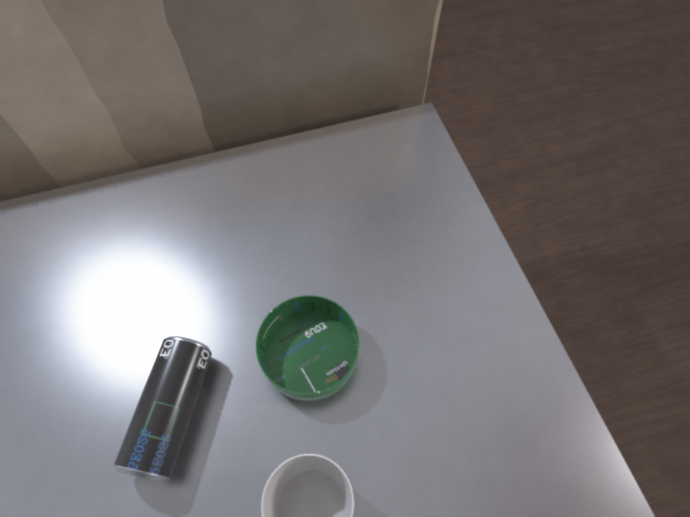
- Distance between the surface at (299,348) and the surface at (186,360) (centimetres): 12.2
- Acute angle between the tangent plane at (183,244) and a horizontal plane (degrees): 0
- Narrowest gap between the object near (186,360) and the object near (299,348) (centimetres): 4.9
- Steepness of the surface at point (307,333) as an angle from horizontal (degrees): 0
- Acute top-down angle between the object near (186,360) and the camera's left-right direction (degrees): 79
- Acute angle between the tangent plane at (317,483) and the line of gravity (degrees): 90
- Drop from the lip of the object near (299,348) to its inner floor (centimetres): 3.7
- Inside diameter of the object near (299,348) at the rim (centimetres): 10.5
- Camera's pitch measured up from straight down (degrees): 28
